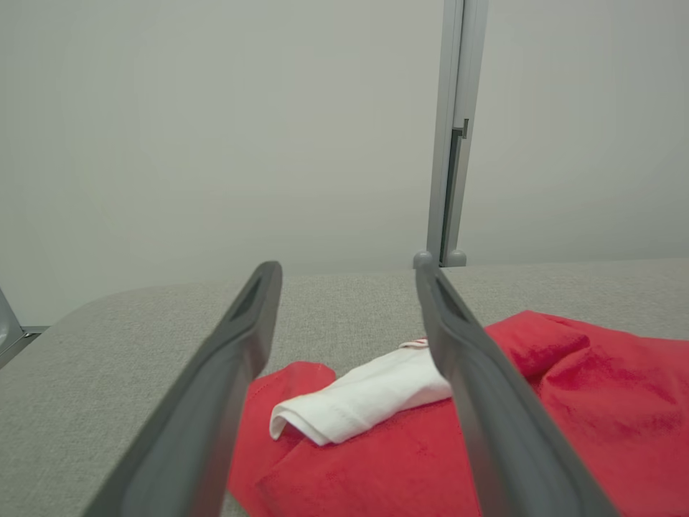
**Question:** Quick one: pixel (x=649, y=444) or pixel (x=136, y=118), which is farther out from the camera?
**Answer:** Pixel (x=136, y=118)

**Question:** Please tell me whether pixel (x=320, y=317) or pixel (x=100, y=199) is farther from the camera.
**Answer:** Pixel (x=100, y=199)

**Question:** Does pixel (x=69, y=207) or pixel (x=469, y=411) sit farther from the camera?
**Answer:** Pixel (x=69, y=207)

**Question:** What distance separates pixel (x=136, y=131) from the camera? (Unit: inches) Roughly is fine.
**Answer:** Approximately 25 inches

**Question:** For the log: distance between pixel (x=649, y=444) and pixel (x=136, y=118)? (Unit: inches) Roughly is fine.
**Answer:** Approximately 31 inches

